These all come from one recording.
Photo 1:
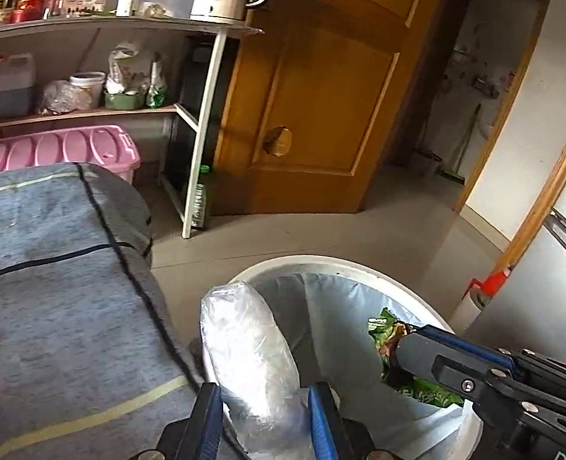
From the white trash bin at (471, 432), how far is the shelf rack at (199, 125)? 39.3in
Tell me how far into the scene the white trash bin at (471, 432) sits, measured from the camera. 8.4in
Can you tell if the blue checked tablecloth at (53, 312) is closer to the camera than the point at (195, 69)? yep
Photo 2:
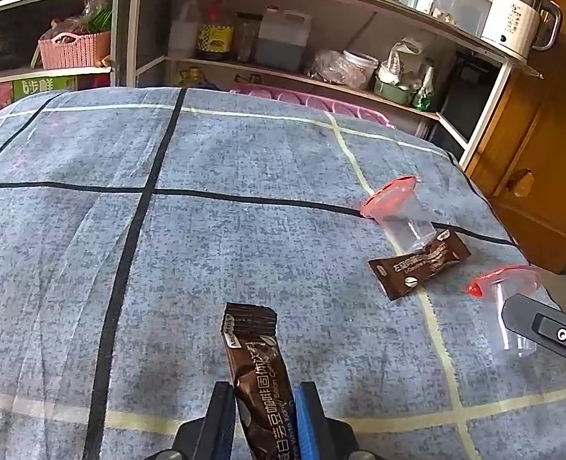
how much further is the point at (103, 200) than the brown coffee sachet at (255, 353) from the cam 3.6in
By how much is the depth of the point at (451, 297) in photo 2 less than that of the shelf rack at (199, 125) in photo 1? 31.4in
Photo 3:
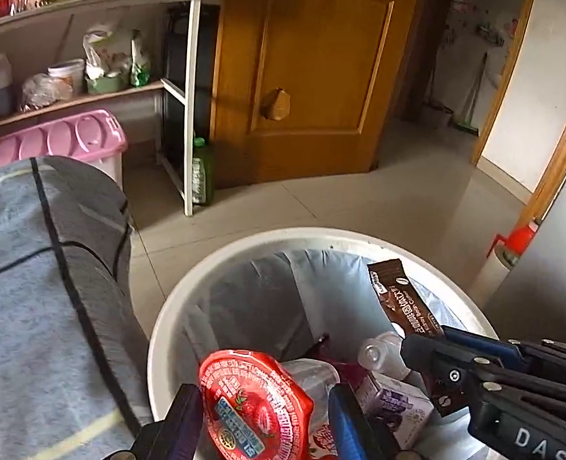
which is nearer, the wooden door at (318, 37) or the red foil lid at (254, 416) the red foil lid
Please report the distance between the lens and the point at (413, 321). 6.9in
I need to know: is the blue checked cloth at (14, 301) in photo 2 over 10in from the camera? nope
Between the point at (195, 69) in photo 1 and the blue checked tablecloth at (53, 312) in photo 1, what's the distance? 45.5in
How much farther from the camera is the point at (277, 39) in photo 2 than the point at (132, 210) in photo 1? 22.7in
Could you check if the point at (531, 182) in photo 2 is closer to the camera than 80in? yep
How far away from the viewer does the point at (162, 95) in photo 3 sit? 47.9in
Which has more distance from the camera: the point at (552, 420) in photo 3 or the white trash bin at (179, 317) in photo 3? the white trash bin at (179, 317) in photo 3
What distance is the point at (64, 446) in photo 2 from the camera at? 3.7in
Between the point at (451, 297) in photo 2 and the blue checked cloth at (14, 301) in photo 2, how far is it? 9.9in
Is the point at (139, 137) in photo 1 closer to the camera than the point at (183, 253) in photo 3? nope
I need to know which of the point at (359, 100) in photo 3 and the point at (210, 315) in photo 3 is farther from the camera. the point at (359, 100) in photo 3
